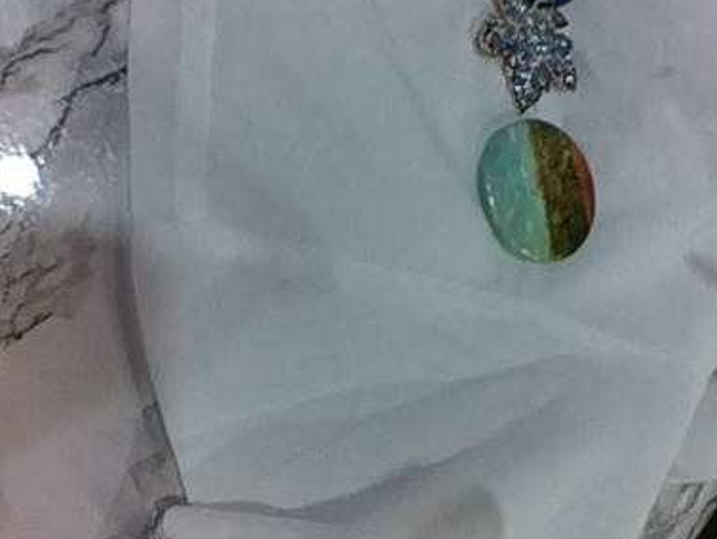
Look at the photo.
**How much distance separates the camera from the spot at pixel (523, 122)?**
18.9 cm

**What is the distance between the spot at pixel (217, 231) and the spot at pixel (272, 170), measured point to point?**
2.0 cm

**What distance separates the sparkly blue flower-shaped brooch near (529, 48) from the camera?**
19.1 cm

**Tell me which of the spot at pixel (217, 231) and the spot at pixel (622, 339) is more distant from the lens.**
the spot at pixel (622, 339)

